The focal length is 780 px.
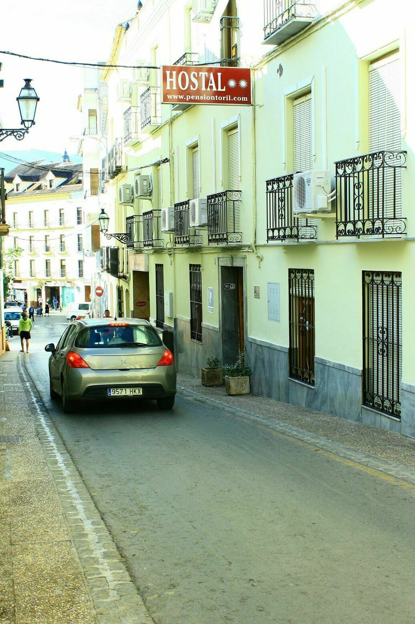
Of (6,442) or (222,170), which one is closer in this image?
(6,442)

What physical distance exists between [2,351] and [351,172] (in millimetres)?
25635

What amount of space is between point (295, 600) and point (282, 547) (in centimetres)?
95

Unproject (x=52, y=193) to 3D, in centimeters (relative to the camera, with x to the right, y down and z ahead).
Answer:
(-1499, -1140, 7499)

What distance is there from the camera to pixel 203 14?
17.9 metres

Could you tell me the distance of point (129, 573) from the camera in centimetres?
518

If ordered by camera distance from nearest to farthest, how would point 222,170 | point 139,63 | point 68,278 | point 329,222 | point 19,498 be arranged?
point 19,498, point 329,222, point 222,170, point 139,63, point 68,278

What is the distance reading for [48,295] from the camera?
261 ft

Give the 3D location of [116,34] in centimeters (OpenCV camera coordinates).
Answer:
(-349, -1060, 2972)

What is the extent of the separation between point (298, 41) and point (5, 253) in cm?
6538

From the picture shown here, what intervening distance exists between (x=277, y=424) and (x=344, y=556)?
19.3 feet

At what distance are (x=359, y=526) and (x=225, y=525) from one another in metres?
1.05

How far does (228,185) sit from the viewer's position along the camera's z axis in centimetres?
1758

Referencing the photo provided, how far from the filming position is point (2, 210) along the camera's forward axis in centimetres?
2082

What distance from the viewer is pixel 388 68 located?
10.5 meters

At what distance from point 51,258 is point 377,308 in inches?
2751

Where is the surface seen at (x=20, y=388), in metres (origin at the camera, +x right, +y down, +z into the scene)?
(-4.18, 1.72, 17.38)

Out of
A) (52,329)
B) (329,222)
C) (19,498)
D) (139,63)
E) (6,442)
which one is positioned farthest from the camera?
(52,329)

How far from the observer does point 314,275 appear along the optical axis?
42.6ft

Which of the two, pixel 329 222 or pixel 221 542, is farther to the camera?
pixel 329 222

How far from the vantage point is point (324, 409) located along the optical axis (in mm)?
12571

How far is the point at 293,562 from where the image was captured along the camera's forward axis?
5.33 metres

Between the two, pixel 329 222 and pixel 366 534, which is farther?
pixel 329 222
